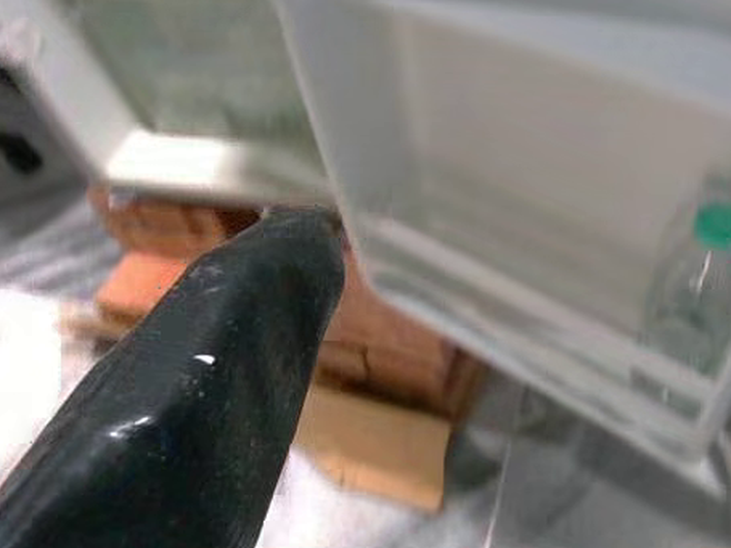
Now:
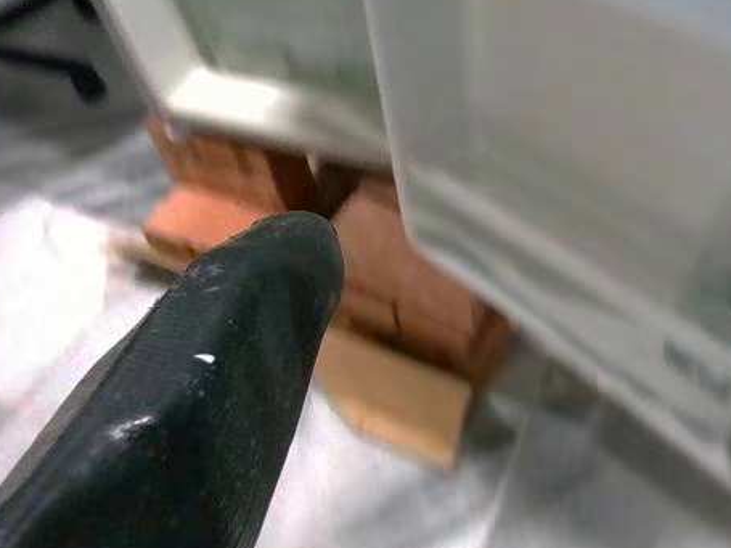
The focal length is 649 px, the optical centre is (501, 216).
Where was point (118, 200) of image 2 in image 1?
[65, 275]
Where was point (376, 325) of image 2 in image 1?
[348, 374]
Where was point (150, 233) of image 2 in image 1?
[103, 306]
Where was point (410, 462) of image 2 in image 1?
[396, 509]
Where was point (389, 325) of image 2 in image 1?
[360, 372]
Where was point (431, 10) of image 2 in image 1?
[363, 64]
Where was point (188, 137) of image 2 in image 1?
[133, 203]
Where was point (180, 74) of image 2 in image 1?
[118, 141]
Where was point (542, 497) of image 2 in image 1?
[532, 527]
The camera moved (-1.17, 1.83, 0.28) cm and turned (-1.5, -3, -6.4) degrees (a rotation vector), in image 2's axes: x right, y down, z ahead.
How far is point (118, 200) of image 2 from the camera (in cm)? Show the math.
Match in image 1: (65, 275)
Lens distortion: small
Corrected for the turn = (65, 275) rotated by (1.5, 3, 6.4) degrees = (110, 211)
Shift in y = 211 - 200 = 11 px
Pixels from centre = 211 - 216 = -5 px
Depth = (focal length * move down - pixels from centre * move ahead) / shift = (649 * 1.83 - (-5) * 0.28) / 11 = (1187.67 - (-1.4)) / 11 = 1189.07 / 11 = 108.1 cm
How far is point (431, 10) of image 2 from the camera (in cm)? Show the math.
Match in image 1: (363, 64)
Lens distortion: small
Corrected for the turn = (363, 64) rotated by (1.5, 3, 6.4) degrees = (416, 35)
Shift in y = 35 - 10 = 25 px
Pixels from centre = 35 - 216 = -181 px
Depth = (focal length * move down - pixels from centre * move ahead) / shift = (649 * 1.83 - (-181) * 0.28) / 25 = (1187.67 - (-50.68)) / 25 = 1238.35 / 25 = 49.5 cm
